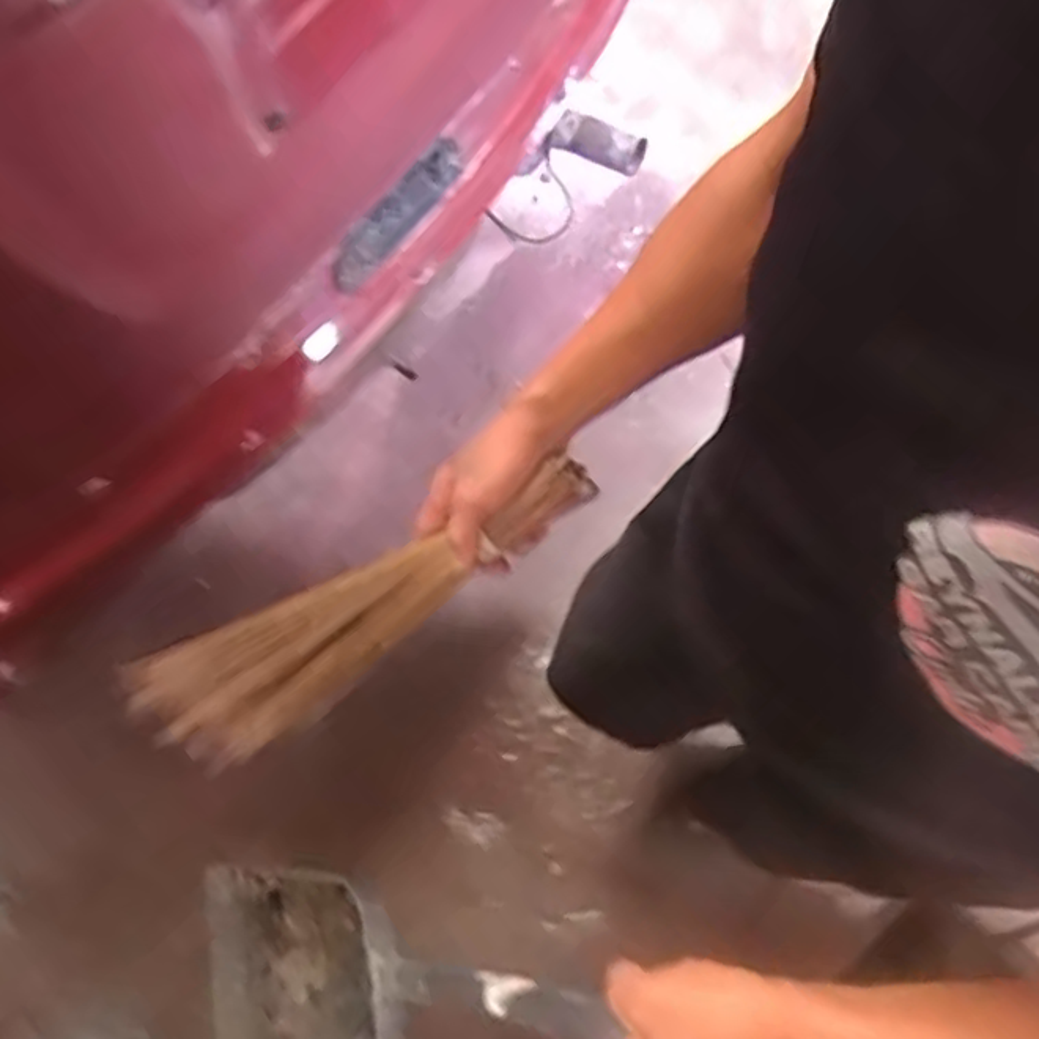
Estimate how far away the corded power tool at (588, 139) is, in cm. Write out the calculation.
Opposite edges: (549, 130), (644, 157)
Actual size across the line of sight ≈ 16.1 cm
Size in pixels = √((644 - 549)² + (157 - 130)²) = 99 px
Focal length ≈ 880 px
Depth = focal length × actual size / size in pixels = 880 × 16.1 / 99 = 143.1 cm
